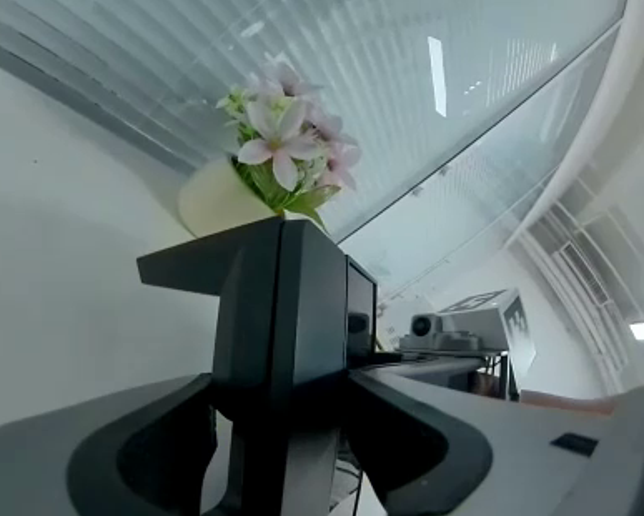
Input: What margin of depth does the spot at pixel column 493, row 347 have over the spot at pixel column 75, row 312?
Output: 82 millimeters
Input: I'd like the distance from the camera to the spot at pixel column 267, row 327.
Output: 81 millimeters
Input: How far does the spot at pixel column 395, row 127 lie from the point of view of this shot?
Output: 458 millimeters
